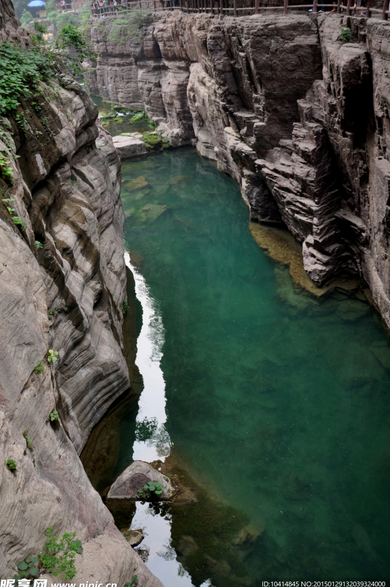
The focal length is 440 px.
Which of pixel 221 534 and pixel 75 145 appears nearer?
pixel 221 534

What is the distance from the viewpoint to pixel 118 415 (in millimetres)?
9200

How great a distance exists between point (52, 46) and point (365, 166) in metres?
8.46

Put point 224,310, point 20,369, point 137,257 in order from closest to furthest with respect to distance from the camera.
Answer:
1. point 20,369
2. point 224,310
3. point 137,257

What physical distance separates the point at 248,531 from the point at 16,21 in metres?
11.3

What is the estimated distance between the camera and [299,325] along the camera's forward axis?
37.3 ft

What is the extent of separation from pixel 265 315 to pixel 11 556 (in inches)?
349

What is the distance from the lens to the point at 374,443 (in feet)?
27.4

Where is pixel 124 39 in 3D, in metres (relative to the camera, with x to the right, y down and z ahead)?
(-4.80, -17.45, 29.79)

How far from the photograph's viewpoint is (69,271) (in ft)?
26.8

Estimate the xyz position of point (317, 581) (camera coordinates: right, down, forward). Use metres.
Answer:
(1.80, 4.22, 6.44)

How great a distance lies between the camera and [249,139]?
15674 millimetres

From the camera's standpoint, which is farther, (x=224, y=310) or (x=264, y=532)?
(x=224, y=310)

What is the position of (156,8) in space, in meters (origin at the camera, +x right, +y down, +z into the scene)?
(-2.53, -18.86, 28.67)

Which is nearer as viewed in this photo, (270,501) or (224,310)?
(270,501)

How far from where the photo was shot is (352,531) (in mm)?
7016

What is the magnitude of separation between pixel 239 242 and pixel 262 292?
3.52m

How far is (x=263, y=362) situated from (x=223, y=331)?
1.55 meters

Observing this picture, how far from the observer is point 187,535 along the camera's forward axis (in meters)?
7.05

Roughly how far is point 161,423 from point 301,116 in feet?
31.4

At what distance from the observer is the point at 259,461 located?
8.20m

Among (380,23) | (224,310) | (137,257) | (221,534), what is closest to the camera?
(221,534)

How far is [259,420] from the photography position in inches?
353
